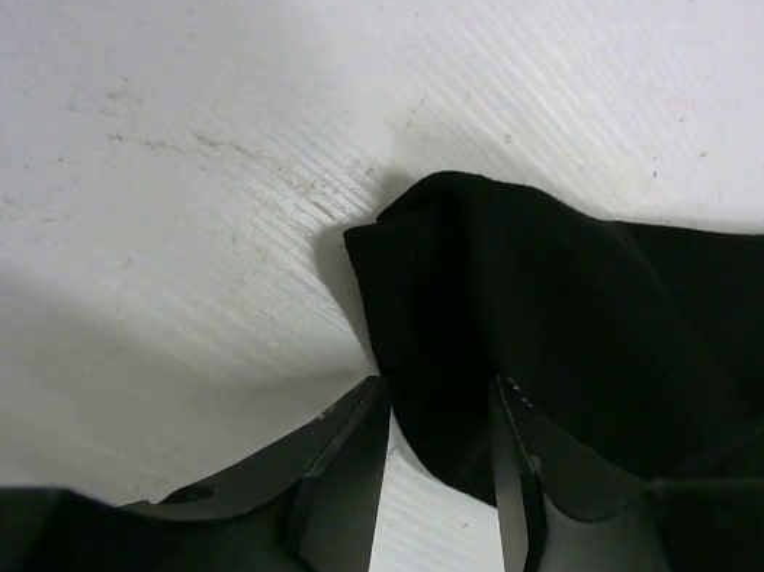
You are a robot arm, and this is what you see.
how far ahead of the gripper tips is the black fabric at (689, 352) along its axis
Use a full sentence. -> Moving straight along its axis, the tool tip reaches the level of the black fabric after 4.7 centimeters.
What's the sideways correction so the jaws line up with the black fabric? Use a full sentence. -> The sideways correction needed to align the end effector with the black fabric is 9.4 centimeters right.
